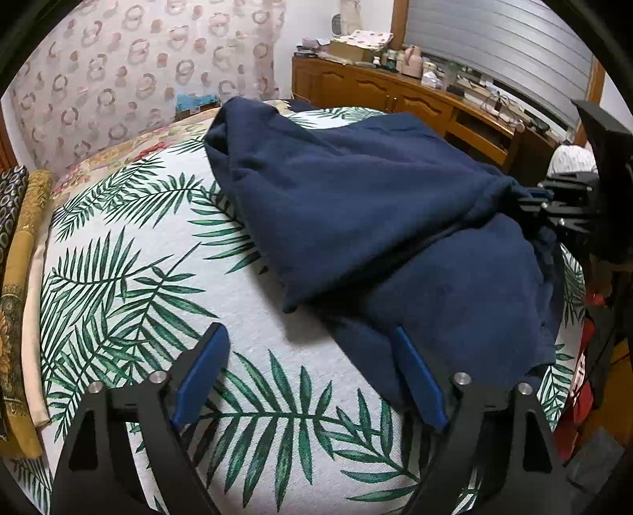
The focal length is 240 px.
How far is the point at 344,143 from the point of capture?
0.215 m

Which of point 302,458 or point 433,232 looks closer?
point 302,458

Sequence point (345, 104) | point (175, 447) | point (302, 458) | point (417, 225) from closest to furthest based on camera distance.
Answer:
point (175, 447) < point (302, 458) < point (417, 225) < point (345, 104)

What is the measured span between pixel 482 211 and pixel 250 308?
0.169 metres

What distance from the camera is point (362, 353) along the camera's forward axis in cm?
11.4

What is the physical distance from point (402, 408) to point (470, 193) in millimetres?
143

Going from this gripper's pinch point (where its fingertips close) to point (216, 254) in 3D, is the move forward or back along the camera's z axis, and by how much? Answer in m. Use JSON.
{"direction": "forward", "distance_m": 0.022}

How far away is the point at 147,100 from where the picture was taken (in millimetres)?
1179

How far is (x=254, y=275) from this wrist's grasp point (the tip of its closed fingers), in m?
0.046

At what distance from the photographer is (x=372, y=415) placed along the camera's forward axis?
98mm

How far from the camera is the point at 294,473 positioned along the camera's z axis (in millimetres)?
79

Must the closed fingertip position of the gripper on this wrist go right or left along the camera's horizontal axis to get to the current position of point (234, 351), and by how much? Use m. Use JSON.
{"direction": "left", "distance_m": 0.038}

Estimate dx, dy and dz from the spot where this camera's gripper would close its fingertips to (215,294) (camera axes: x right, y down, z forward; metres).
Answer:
(-0.054, -0.019, 0.004)

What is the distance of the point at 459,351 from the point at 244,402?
105 mm

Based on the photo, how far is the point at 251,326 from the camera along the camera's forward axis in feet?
0.406

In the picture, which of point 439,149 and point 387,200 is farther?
point 439,149

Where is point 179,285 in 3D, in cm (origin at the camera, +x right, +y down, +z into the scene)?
(-8.0, 1.2, 13.6)

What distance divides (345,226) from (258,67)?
211.9 centimetres

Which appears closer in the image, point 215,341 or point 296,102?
point 215,341

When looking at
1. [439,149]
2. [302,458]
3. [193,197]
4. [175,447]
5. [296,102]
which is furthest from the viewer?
[296,102]

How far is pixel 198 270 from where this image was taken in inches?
5.65

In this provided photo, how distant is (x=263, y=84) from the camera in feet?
5.233

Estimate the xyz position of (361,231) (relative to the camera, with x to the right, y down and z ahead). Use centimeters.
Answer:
(2.5, -1.6, 11.4)

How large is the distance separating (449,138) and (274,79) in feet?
4.988

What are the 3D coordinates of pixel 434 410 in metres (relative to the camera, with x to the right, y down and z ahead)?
(0.041, 0.047, 0.062)

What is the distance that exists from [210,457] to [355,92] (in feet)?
5.878

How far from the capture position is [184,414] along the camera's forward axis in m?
0.060
